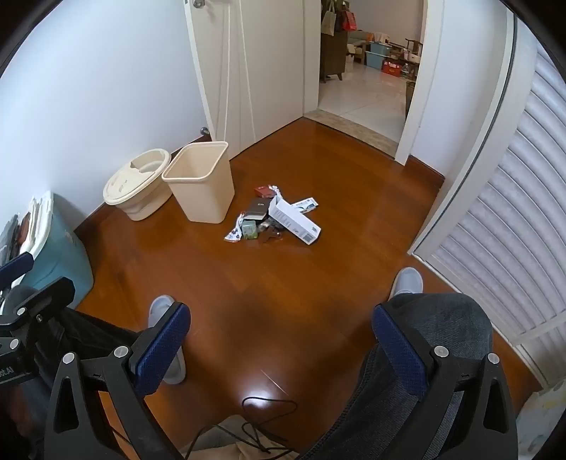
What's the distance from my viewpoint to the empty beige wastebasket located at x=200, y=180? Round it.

~66 cm.

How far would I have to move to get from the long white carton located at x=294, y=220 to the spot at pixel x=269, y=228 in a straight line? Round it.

~11 cm.

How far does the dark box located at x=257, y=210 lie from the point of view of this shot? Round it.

~82 cm.

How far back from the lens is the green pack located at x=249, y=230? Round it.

~78 cm.

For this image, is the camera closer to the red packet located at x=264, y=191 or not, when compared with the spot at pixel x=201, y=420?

Nope.

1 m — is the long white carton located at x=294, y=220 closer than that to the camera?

Yep.

